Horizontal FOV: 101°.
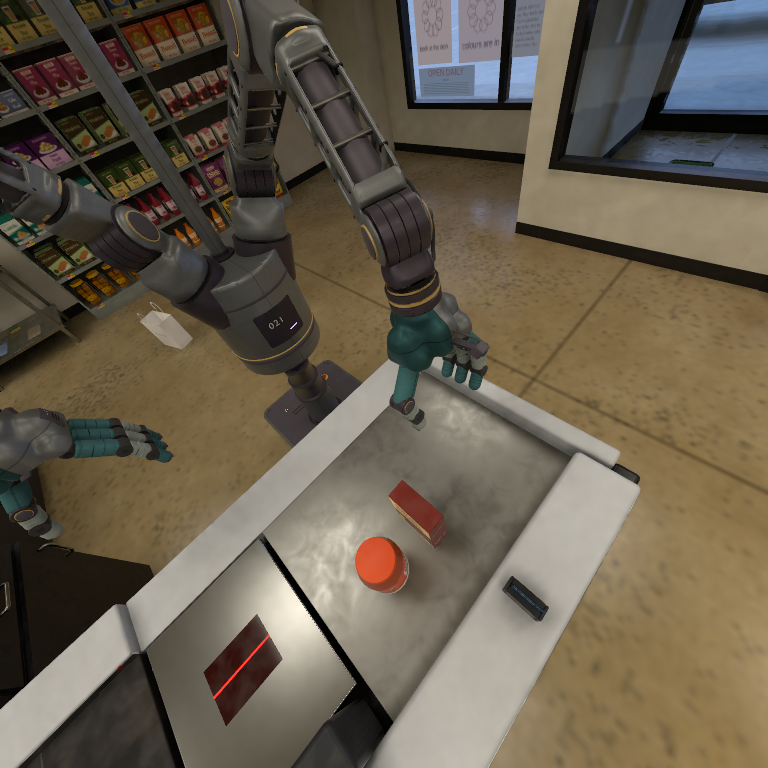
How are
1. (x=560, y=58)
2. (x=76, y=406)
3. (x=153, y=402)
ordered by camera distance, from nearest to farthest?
(x=560, y=58), (x=153, y=402), (x=76, y=406)

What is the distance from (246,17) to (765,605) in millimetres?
2258

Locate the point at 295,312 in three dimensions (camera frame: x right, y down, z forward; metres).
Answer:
(-0.318, -0.257, 1.140)

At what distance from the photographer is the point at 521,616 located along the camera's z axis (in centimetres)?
57.6

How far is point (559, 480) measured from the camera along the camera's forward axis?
70.3 centimetres

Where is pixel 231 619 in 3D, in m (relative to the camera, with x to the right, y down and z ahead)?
(-0.347, 0.536, 0.721)

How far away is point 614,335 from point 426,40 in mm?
4043

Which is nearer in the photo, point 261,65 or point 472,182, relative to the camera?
point 261,65

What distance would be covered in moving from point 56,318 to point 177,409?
2124mm

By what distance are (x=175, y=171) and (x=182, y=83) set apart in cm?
358.8

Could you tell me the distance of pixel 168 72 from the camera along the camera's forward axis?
10.801ft

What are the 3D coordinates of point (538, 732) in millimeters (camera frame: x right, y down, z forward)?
(546, 1231, 1119)

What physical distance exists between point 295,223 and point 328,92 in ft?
13.32

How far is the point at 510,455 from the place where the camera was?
32.26 inches

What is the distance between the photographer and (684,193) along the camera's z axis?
1.98 m

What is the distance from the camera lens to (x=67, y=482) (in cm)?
222.5

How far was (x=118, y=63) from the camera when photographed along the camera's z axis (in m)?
2.77

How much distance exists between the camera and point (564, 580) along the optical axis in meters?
0.59

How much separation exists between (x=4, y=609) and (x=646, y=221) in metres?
3.69

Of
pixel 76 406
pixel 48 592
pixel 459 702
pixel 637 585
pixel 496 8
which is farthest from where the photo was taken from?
pixel 496 8

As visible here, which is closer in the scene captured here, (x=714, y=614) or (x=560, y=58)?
(x=714, y=614)

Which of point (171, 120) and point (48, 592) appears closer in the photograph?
point (48, 592)

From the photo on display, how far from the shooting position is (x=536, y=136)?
2.32m
